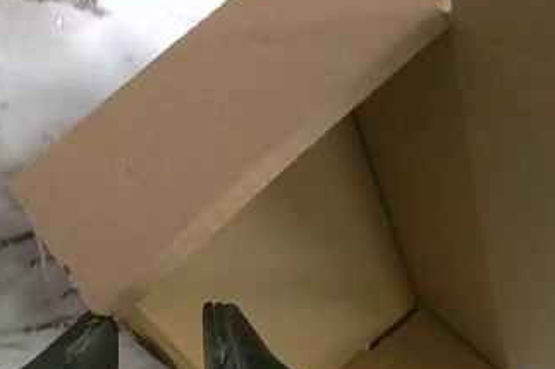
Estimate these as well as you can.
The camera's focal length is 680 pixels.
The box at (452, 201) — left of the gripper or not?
No
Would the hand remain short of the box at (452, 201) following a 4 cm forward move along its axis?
Yes
